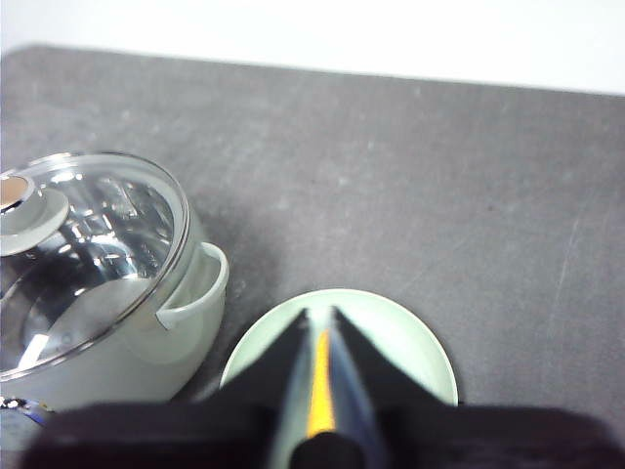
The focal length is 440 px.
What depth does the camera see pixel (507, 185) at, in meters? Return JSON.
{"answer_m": 0.551}
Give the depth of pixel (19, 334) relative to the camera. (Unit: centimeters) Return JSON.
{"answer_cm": 41.8}
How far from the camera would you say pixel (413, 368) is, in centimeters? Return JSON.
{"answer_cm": 39.6}
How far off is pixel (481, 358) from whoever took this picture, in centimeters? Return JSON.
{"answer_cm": 40.4}
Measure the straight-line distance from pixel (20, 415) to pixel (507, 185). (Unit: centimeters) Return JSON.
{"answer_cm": 53.7}
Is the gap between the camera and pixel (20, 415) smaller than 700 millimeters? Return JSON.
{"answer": true}
